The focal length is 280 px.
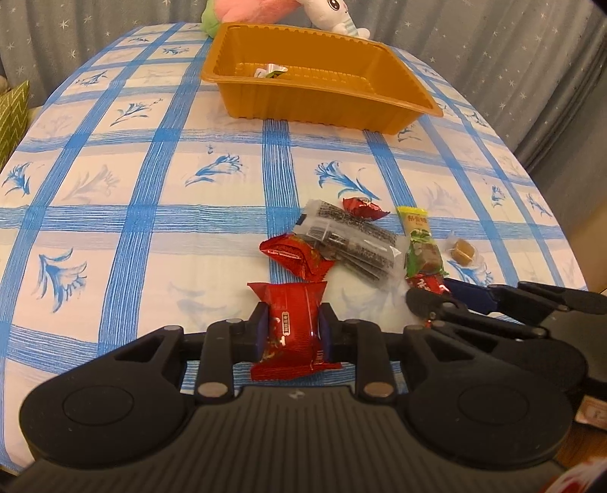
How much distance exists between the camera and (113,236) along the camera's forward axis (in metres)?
0.18

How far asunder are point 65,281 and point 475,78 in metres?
1.28

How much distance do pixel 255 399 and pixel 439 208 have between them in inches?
10.80

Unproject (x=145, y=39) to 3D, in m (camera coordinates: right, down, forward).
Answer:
(-0.323, -0.430, 0.428)

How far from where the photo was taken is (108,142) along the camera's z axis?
0.780 feet

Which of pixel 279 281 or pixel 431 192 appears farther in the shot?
pixel 431 192

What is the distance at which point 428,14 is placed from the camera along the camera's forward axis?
0.59 meters

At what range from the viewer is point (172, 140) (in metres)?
0.25

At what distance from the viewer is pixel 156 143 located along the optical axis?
248 mm

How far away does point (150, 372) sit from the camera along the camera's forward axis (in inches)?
2.42

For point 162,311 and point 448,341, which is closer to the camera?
point 448,341

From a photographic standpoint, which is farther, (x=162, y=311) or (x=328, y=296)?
(x=328, y=296)

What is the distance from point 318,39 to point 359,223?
33.0 centimetres

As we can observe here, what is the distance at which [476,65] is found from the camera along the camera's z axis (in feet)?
2.52

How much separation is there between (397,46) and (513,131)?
65.6 centimetres

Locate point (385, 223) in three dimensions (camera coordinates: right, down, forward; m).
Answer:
(0.078, -0.015, 0.240)

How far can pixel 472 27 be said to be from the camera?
0.57m

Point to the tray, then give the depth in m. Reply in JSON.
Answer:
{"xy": [323, 99], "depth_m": 0.266}
